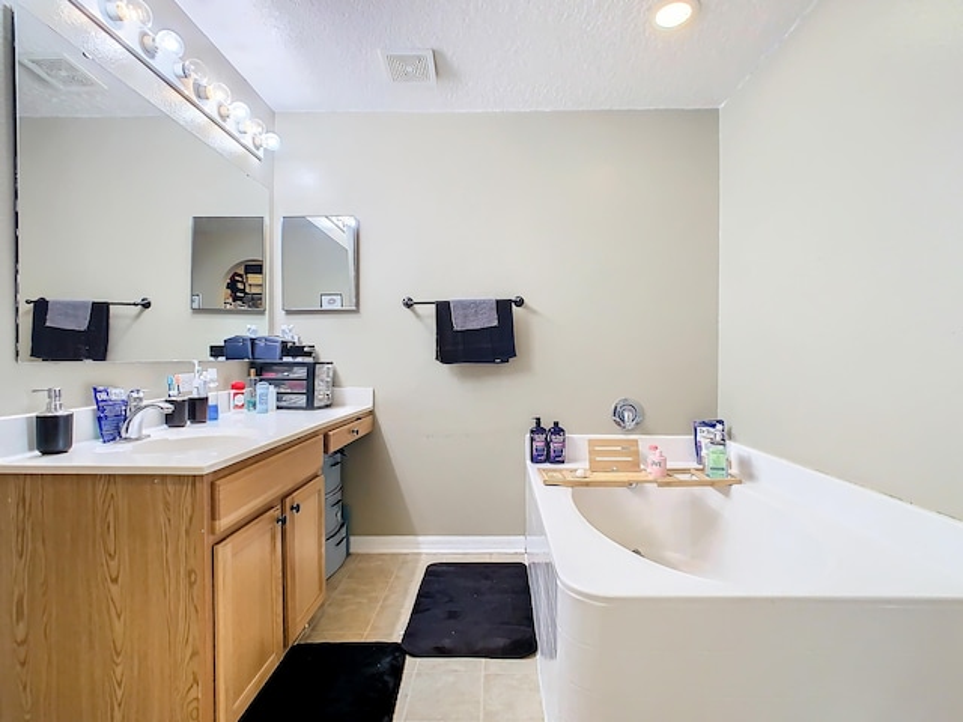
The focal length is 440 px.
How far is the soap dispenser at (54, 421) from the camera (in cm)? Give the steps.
Opposite edges: (53, 387), (55, 455)
Physical size: about 18.0 cm
Apparent size = sqrt((55 - 53)^2 + (455 - 387)^2) = 68 px
Depth = focal length * physical size / apparent size = 440 * 18.0 / 68 = 116.5 cm
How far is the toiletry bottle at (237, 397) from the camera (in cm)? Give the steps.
Opposite edges: (237, 380), (237, 410)
Physical size: about 13.9 cm
Apparent size = 410 - 380 = 30 px
Depth = focal length * physical size / apparent size = 440 * 13.9 / 30 = 203.9 cm
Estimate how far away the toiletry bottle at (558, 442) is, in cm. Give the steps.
Opposite edges: (557, 421), (557, 464)
Physical size: about 21.5 cm
Apparent size = 464 - 421 = 43 px
Depth = focal length * physical size / apparent size = 440 * 21.5 / 43 = 220.0 cm
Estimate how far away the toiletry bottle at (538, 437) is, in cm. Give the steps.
Opposite edges: (537, 417), (539, 464)
Physical size: about 23.4 cm
Apparent size = sqrt((539 - 537)^2 + (464 - 417)^2) = 47 px
Depth = focal length * physical size / apparent size = 440 * 23.4 / 47 = 219.1 cm
